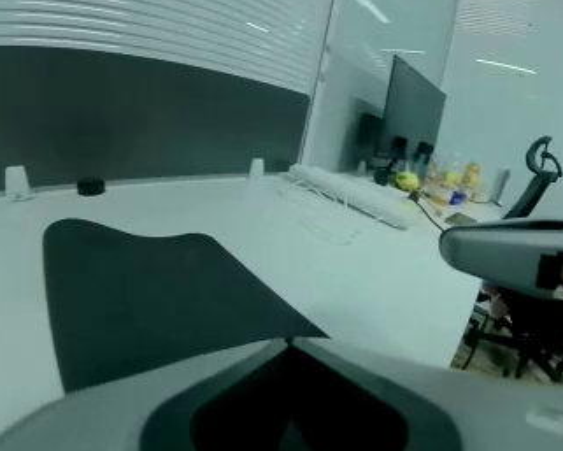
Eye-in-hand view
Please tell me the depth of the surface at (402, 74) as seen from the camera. Around 30.6 in.
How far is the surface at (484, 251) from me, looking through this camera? Around 5.1 in.
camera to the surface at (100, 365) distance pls Around 6.2 in.
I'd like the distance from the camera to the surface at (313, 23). Around 24.8 in.
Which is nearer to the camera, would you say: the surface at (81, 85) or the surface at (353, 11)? The surface at (81, 85).
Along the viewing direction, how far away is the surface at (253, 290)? Around 11.3 in.
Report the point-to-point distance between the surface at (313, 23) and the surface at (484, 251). Around 30.3 in.
